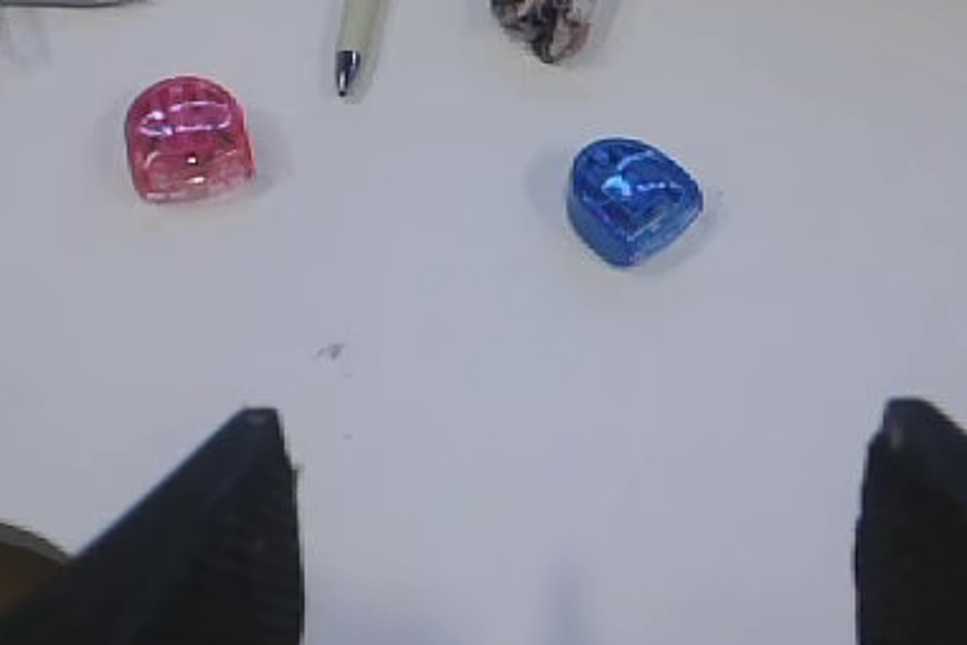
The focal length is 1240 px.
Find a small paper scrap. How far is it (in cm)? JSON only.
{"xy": [544, 11], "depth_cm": 43.7}
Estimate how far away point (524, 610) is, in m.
0.326
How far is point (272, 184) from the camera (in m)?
0.404
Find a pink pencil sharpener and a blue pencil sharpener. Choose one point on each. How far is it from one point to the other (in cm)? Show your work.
Pink pencil sharpener: pixel (189, 148), depth: about 38.9 cm
Blue pencil sharpener: pixel (635, 199), depth: about 39.0 cm
Difference in the image plane: about 14.0 cm
Depth difference = 39.0 - 38.9 = 0.1 cm
Distance = sqrt(difference in the image plane^2 + depth difference^2) = sqrt(14.0^2 + 0.1^2) = 14.0 cm
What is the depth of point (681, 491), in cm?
35.0
